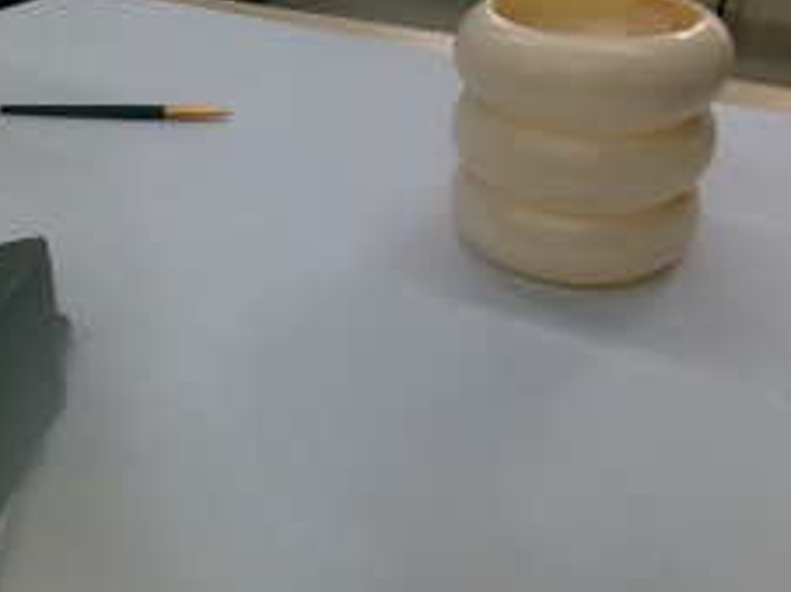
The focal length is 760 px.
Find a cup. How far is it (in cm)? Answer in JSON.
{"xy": [589, 134], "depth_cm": 26.6}
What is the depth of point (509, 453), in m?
0.227
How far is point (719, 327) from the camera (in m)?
0.277
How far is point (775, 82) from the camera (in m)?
1.461
